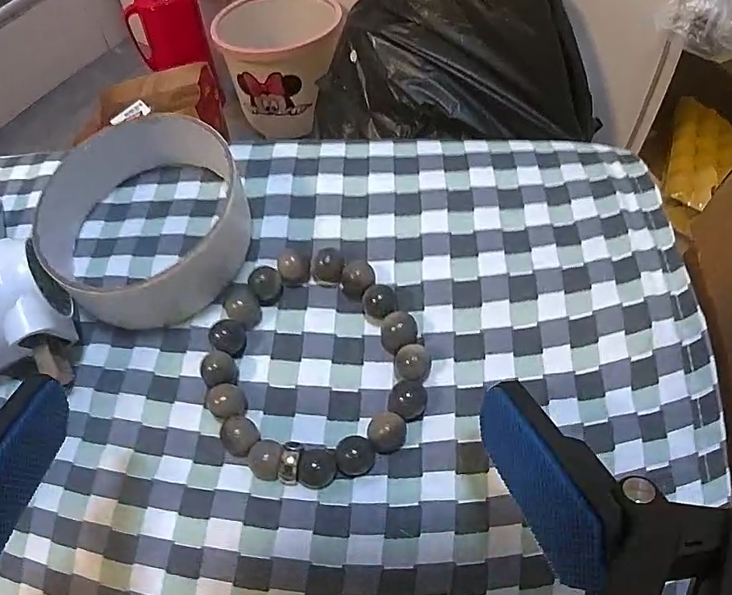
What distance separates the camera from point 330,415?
6.05 inches

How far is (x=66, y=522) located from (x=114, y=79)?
1.242 m

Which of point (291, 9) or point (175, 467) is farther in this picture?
point (291, 9)

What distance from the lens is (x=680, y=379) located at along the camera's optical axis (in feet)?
0.466

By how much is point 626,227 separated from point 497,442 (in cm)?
11.1

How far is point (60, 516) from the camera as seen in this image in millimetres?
128

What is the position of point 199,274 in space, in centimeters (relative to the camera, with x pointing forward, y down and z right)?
(15.8, -0.7, -5.4)

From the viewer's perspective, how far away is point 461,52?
56.8 centimetres

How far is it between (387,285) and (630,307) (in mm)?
88

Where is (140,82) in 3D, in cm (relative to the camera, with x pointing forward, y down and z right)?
(65.8, -32.9, -34.0)

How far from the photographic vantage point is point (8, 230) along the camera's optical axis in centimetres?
18.8

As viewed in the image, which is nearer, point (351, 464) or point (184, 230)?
point (351, 464)

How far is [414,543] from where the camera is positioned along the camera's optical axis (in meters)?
0.131

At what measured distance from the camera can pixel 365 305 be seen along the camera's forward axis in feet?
0.561

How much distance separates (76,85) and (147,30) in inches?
17.89

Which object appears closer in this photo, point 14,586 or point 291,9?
point 14,586

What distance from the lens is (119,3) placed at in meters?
1.056

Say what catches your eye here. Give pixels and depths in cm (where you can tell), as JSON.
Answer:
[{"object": "red flask", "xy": [164, 10], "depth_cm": 73.5}, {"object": "bin", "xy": [277, 59], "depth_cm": 73.2}, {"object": "grey ring", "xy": [148, 244]}, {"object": "black rubbish bag", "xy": [463, 35], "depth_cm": 55.4}, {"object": "bead bracelet", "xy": [318, 365]}]
